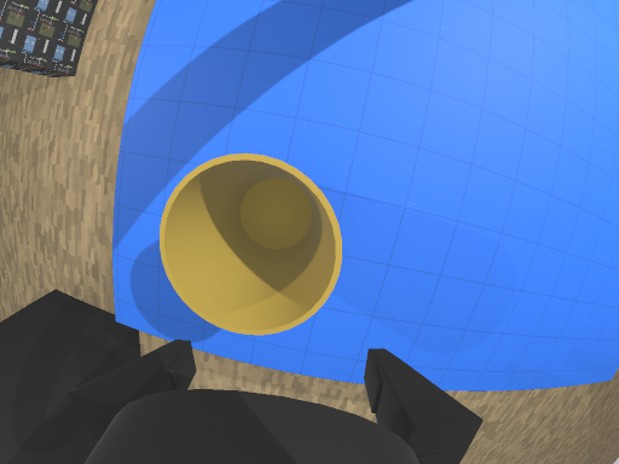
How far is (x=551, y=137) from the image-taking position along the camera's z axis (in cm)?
21.2

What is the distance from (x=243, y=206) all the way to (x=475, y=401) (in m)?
1.549

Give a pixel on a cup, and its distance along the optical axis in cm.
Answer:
(250, 244), 23.3 cm

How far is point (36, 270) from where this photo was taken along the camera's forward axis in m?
1.104

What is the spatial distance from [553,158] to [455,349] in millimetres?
211

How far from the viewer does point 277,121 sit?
22.2cm

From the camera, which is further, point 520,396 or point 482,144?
point 520,396

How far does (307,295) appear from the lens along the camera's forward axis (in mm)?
157

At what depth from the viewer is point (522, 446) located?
4.254 feet

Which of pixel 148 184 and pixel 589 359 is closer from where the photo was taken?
pixel 148 184

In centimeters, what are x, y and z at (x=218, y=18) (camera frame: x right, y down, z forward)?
(-7.6, -17.8, 20.2)

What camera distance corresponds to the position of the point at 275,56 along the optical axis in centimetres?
20.9

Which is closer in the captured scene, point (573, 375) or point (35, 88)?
point (573, 375)

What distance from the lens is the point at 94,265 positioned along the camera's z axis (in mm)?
1075

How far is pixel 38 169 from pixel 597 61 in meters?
1.770

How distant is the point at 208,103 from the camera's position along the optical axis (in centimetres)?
21.9

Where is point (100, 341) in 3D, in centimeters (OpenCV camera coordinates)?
(-81.1, 42.6, 93.1)

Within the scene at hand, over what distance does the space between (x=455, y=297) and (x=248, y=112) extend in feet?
0.783
